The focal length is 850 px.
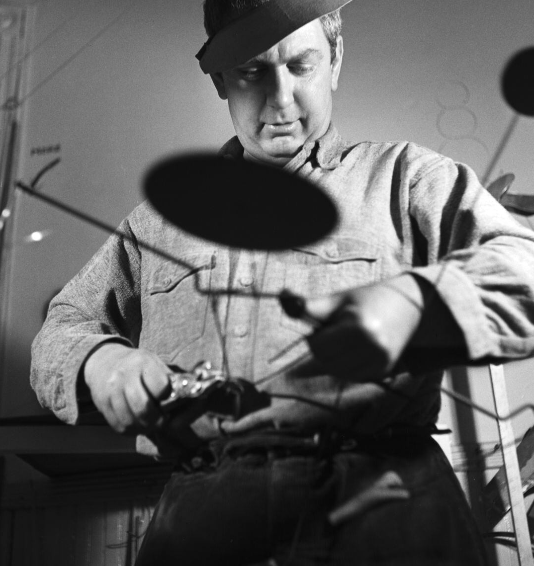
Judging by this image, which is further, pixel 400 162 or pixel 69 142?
pixel 69 142

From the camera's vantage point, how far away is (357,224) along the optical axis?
0.80 metres

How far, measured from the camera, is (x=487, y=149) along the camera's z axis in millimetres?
888

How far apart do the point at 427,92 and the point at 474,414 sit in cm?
36

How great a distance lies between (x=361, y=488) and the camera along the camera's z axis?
28.1 inches

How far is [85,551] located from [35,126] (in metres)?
0.50

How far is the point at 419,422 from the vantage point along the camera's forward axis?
0.74 meters

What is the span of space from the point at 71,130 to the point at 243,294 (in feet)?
1.21

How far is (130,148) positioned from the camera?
0.98m

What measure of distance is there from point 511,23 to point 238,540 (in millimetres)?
628

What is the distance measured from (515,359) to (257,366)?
8.7 inches

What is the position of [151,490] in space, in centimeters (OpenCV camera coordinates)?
(-12, 21, 88)

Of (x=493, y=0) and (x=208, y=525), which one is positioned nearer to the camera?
(x=208, y=525)

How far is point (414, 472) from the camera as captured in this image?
2.39ft

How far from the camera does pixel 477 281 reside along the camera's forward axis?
69 cm

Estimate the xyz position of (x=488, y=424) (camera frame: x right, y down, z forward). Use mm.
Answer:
(214, 136, 821)

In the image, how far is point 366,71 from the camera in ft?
3.05

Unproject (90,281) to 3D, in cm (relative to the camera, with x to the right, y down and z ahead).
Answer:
(-19, 0, 90)

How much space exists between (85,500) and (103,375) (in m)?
0.21

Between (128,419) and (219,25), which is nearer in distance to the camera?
(128,419)

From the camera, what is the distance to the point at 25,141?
104cm
